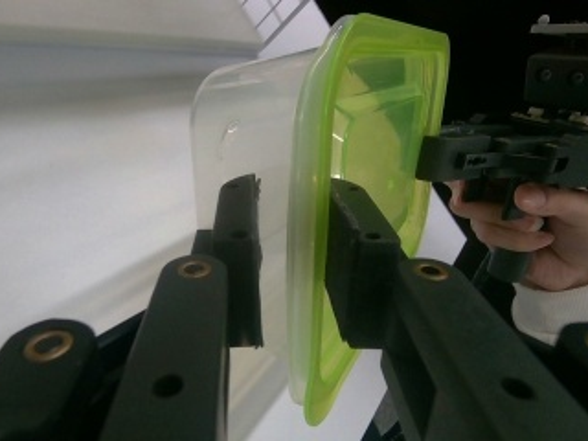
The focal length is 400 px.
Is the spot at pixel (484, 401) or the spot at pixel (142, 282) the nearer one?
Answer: the spot at pixel (484, 401)
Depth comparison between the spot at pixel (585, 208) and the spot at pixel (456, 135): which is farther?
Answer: the spot at pixel (585, 208)
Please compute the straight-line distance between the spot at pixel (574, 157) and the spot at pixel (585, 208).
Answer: approximately 5.3 cm
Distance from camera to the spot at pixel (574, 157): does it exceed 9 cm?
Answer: yes
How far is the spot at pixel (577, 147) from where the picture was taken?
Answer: approximately 22.0 cm
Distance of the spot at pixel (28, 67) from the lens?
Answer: approximately 20.0 cm
